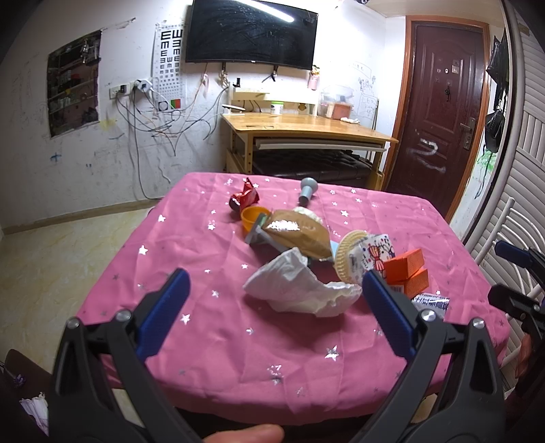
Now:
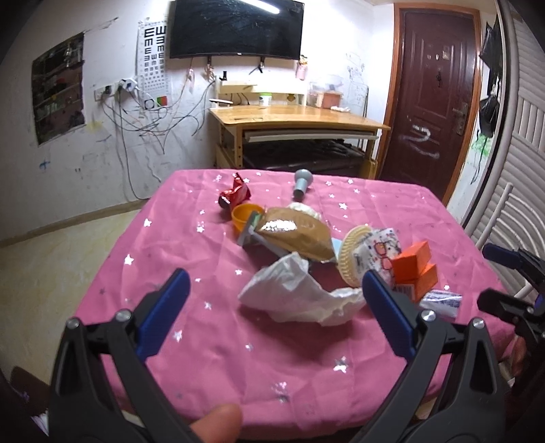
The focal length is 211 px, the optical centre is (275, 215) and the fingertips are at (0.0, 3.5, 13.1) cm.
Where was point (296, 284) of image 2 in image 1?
[295, 275]
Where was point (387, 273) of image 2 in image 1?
[379, 274]
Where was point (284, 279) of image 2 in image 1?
[285, 270]
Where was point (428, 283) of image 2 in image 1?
[418, 286]
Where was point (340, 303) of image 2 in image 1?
[334, 295]
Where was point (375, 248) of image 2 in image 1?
[369, 251]
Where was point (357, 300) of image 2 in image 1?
[349, 294]
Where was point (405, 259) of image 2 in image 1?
[396, 262]
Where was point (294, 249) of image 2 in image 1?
[295, 246]
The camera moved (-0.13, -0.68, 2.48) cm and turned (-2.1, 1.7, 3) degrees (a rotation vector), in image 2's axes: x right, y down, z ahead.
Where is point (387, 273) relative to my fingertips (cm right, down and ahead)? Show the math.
In image 1: (379, 274)
Lens distortion: too large to triangulate
Estimated depth ≈ 17.4 cm
Right of the camera ≈ 10.6 cm
Down from the camera ≈ 5.6 cm
From the fingertips = (right, down, depth) - fingertips = (10.6, 5.6, 17.4) - (0.0, 3.5, 13.1) = (10.6, 2.1, 4.3) cm
Between the fingers? no
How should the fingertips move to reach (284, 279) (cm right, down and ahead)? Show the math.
In image 1: (285, 270)
Lens distortion: small
Without the rotation = (285, 270) rotated by (2.1, -1.7, -3) degrees = (281, 261)
Disparity in y = 261 - 279 = -18 px
Pixels from centre = 261 - 215 = 46 px
Depth = (focal length × move down - pixels from centre × move ahead) / disparity = (211 × (-0.68) - 46 × 2.48) / (-18) = (-143.48 - 114.08) / (-18) = -257.56 / (-18) = 14.3 cm
Right of the camera ≈ 0.6 cm
Down from the camera ≈ 4.5 cm
From the fingertips = (right, down, depth) - fingertips = (0.6, 4.5, 14.3) - (0.0, 3.5, 13.1) = (0.6, 1.0, 1.2) cm
Between the fingers? maybe
